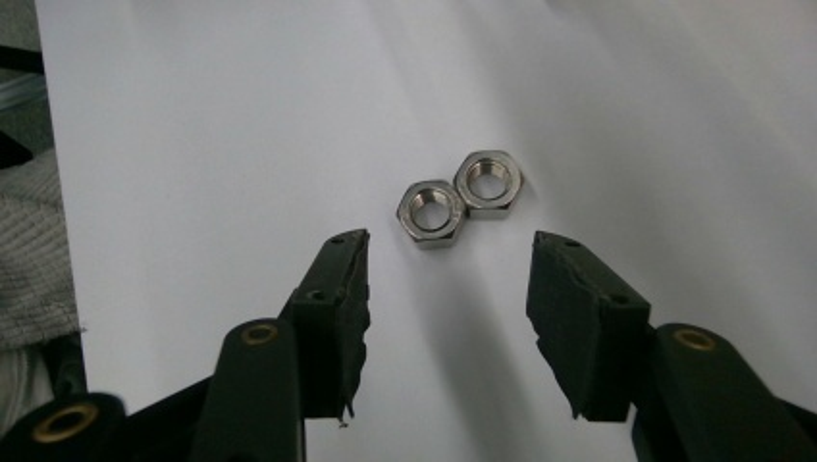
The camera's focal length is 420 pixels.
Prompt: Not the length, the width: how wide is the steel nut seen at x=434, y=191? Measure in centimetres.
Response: 2.3 centimeters

